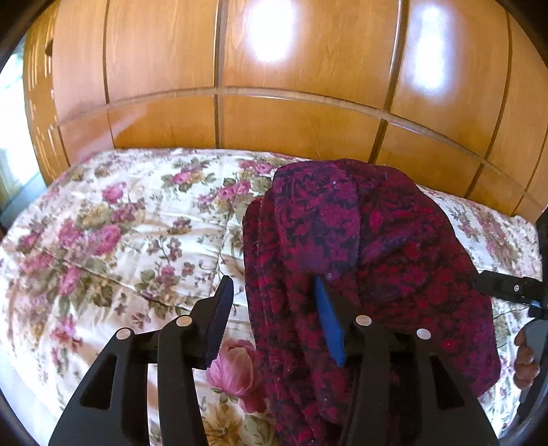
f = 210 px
In the actual world, pixel [318, 74] is how far from the floral bedspread at [113, 233]?
Answer: 19.1 in.
In the actual world, pixel [411, 342] is how far from pixel [244, 186]?
Answer: 12.7 in.
In the actual world, pixel [147, 161] is how far from pixel [237, 305]?
Answer: 15.1 in.
In the actual world, pixel [111, 113] is how far from pixel [437, 157]?
Answer: 37.9 in.
How far does the camera sit from the floral bedspread at [113, 233]?
Answer: 9.6 in.
Give me the depth of pixel [318, 74].
Answer: 14.1 in.
